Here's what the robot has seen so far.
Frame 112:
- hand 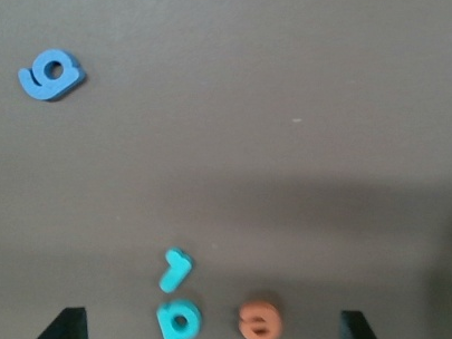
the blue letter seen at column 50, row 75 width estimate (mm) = 25
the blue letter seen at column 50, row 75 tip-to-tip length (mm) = 36
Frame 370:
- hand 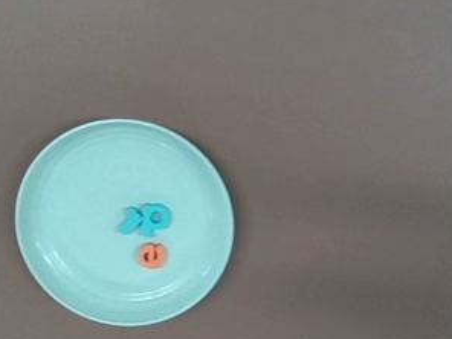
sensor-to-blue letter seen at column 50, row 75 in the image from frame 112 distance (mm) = 253
